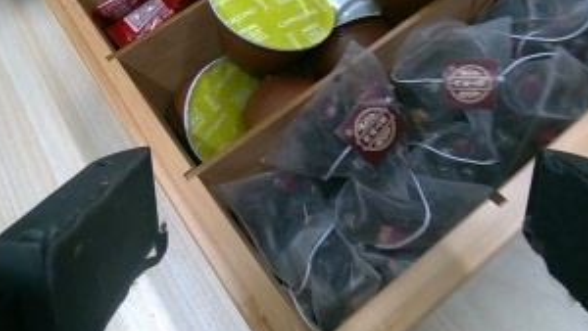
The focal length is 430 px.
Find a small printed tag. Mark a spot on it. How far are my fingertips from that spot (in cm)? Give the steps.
Where the fingertips would meet: pixel (336, 161), depth: about 11.2 cm
Small printed tag: pixel (469, 73), depth: about 16.6 cm
Ahead = object depth - fingertip depth = 16.6 - 11.2 = 5.4 cm
Right of the fingertips: about 5.6 cm
Down from the fingertips: about -3.1 cm
Total distance = sqrt(ahead^2 + right^2 + down^2) = sqrt(5.4^2 + 5.6^2 + (-3.1)^2) = 8.4 cm
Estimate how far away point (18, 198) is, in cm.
23.6
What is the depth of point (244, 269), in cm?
12.7
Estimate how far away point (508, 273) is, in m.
0.184
